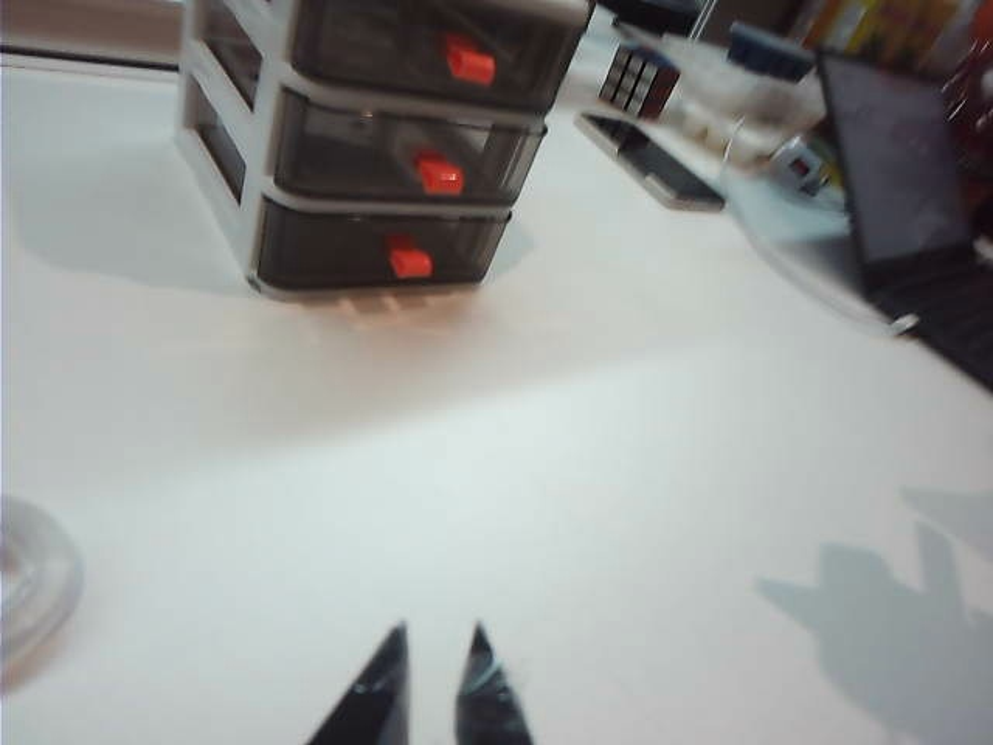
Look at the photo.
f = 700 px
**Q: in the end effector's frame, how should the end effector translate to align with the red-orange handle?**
Left by 2.4 cm / up by 0.5 cm.

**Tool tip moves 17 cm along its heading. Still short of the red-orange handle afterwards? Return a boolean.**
True

